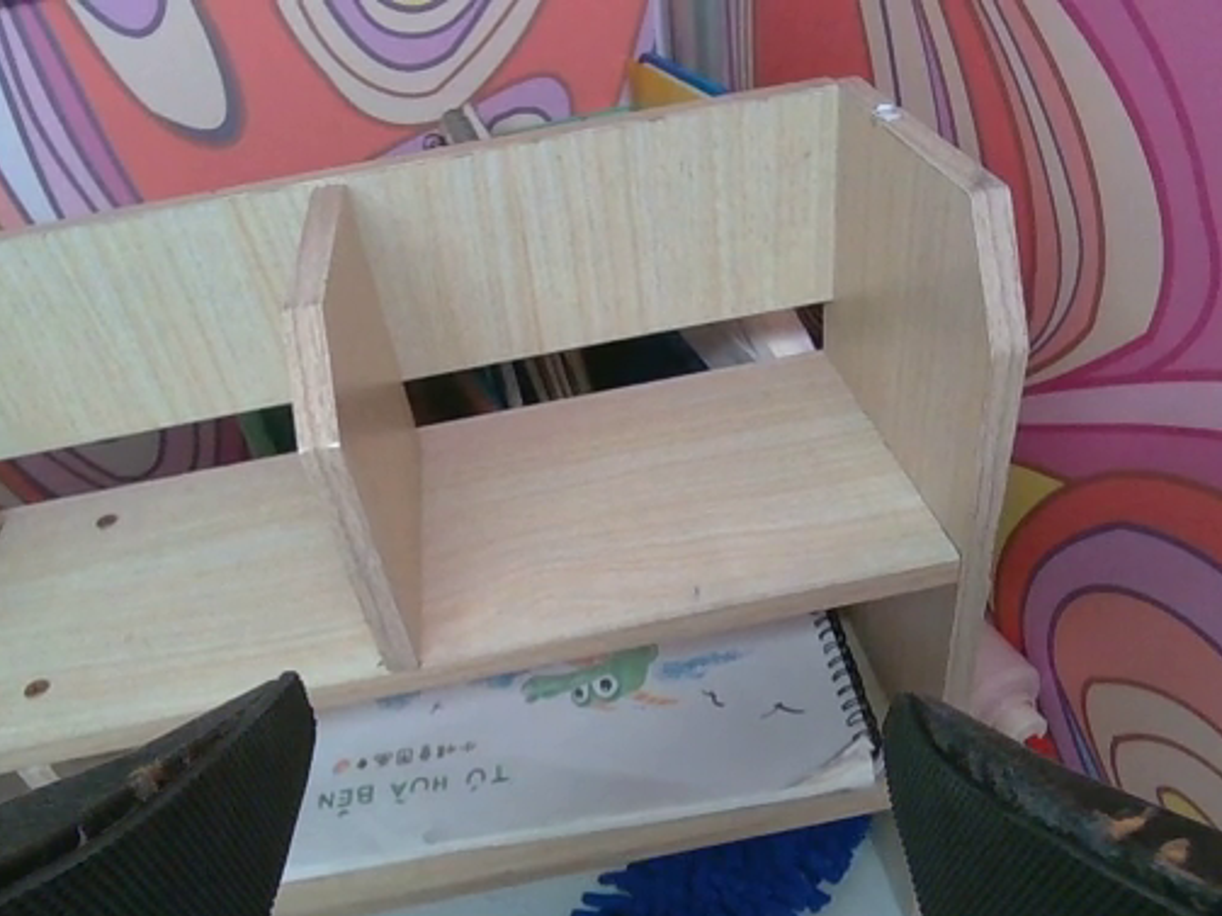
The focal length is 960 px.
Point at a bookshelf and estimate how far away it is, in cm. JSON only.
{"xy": [397, 557], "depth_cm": 30.7}
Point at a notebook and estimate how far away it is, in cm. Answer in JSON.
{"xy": [662, 730], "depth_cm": 41.8}
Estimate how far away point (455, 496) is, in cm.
37.7
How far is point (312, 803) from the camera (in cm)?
41.9
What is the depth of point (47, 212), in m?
0.603
